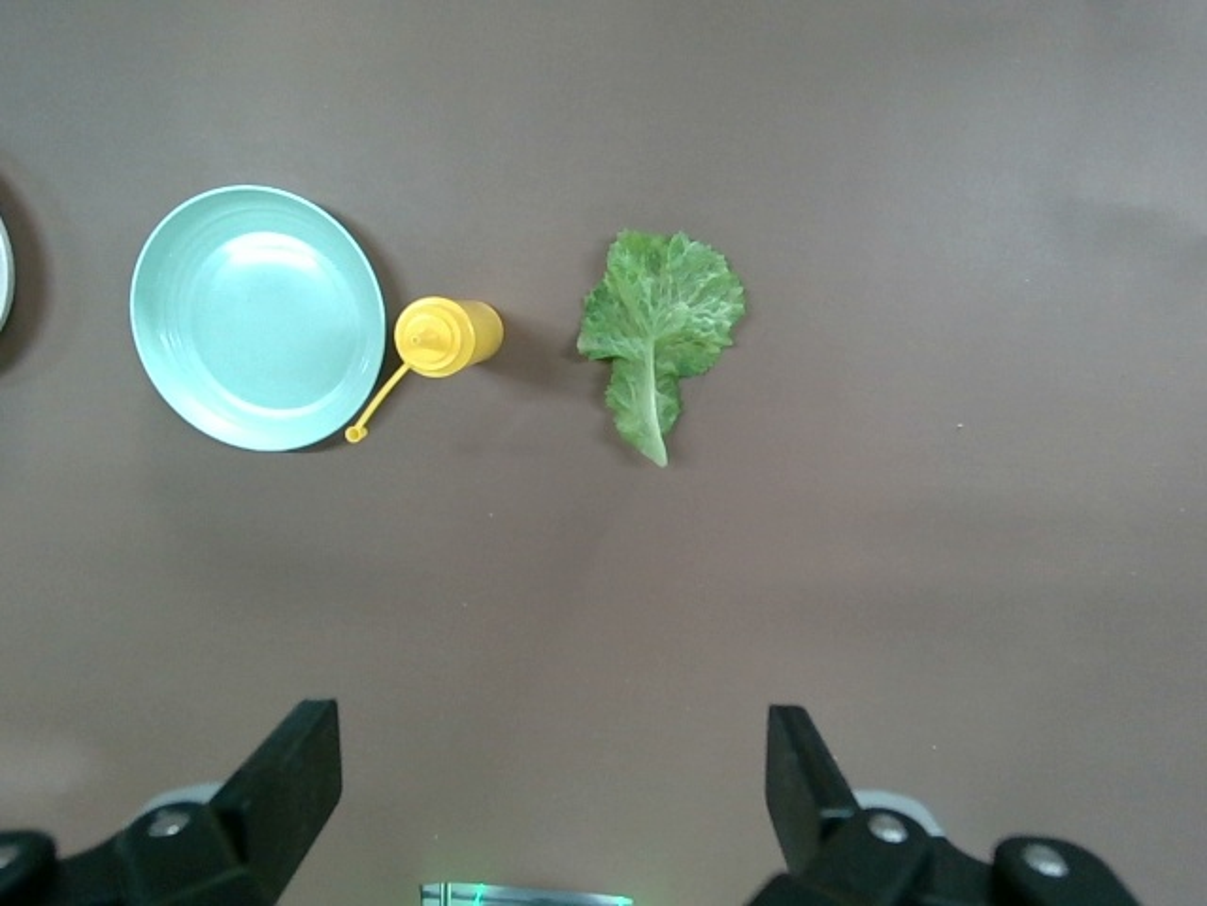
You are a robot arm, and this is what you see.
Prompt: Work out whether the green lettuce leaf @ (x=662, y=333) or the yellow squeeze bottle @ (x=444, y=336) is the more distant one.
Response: The green lettuce leaf is the farther one.

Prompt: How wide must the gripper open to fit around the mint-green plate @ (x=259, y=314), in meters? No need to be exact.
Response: About 0.20 meters.

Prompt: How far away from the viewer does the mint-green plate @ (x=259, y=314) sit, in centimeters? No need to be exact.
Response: 57 centimeters, roughly.

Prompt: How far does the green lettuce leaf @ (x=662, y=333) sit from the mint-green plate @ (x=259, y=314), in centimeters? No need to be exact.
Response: About 32 centimeters, straight-line.

